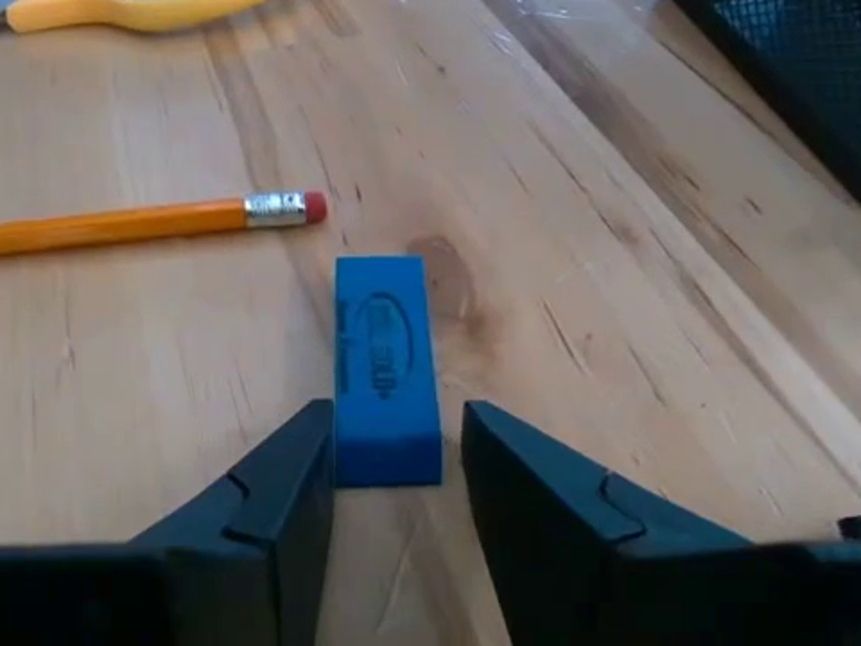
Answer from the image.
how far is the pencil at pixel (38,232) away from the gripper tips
Approximately 10 cm
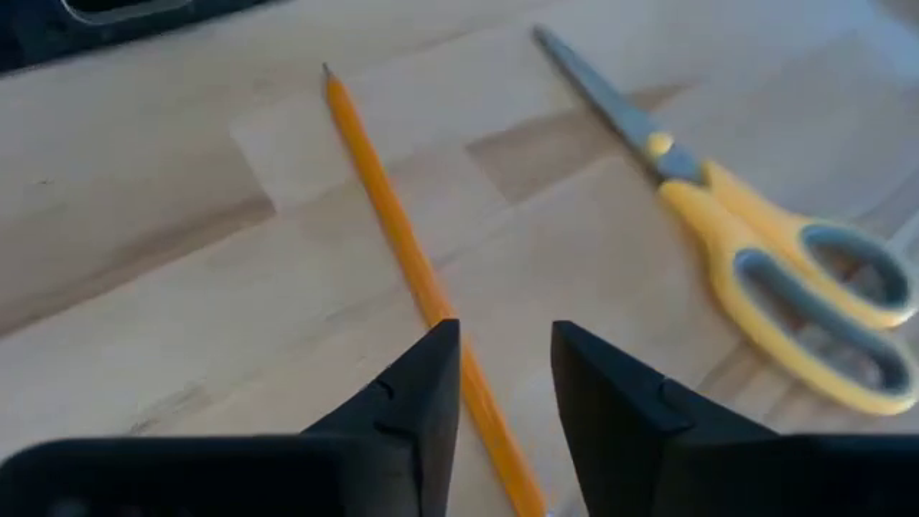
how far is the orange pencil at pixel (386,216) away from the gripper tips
Approximately 7 cm
